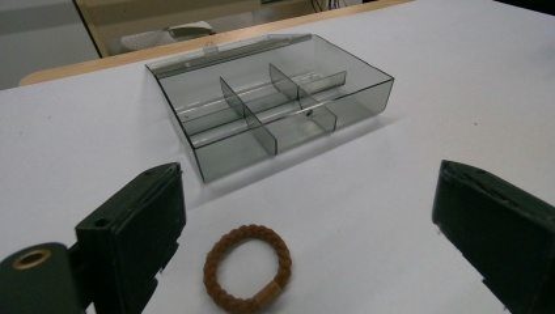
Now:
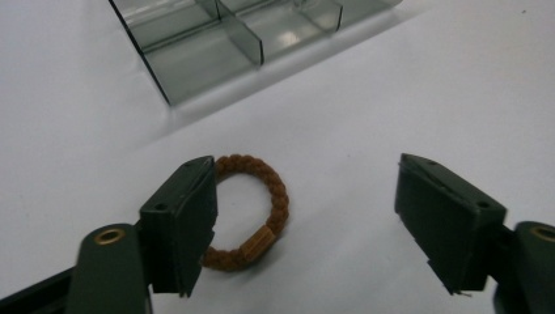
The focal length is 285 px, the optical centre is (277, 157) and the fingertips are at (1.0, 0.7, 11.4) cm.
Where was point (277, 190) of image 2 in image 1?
[283, 254]
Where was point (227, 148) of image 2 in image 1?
[246, 219]
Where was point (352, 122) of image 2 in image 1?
[343, 203]
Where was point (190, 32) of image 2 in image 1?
[222, 126]
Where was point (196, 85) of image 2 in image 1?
[225, 168]
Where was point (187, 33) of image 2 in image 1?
[220, 127]
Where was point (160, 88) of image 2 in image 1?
[199, 168]
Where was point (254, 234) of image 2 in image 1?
[265, 287]
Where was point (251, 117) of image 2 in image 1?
[266, 195]
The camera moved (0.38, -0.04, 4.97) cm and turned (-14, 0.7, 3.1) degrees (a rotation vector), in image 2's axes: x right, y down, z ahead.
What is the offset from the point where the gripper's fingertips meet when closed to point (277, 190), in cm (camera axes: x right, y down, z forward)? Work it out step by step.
Same point in image 1: (283, 254)
Lens distortion: small
With the camera's turn undone = (283, 254) rotated by (14, -0.7, -3.1) degrees = (282, 181)
Disparity in y = 181 − 190 = -9 px, too small to triangulate
Depth by eye ≈ 13.2 cm
Right of the camera = (x − centre x) × depth / focal length = (277 − 277) × 13.2 / 285 = 0.0 cm
Down from the camera = (y − centre y) × depth / focal length = (190 − 157) × 13.2 / 285 = 1.5 cm
Offset = (right, down, depth) − fingertips = (0.0, 1.5, 13.2) − (1.0, 0.7, 11.4) = (-1.0, 0.8, 1.8) cm
Between the fingers? no
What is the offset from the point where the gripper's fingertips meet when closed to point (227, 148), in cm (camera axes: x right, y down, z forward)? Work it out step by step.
Same point in image 1: (246, 219)
Lens distortion: small
With the camera's turn undone = (246, 219) rotated by (14, -0.7, -3.1) degrees = (245, 150)
Disparity in x = 245 − 227 = 18 px
Pixels from centre = 245 − 277 = -32 px
Depth = (focal length × move right − pixels from centre × move ahead) / disparity = (285 × 0.38 − (-32) × 4.97) / 18 = (108.3 − (-159.04)) / 18 = 267.34 / 18 = 14.9 cm
Right of the camera = (x − centre x) × depth / focal length = (227 − 277) × 14.9 / 285 = -2.6 cm
Down from the camera = (y − centre y) × depth / focal length = (148 − 157) × 14.9 / 285 = -0.5 cm
Offset = (right, down, depth) − fingertips = (-2.6, -0.5, 14.9) − (1.0, 0.7, 11.4) = (-3.6, -1.2, 3.5) cm
Between the fingers? no
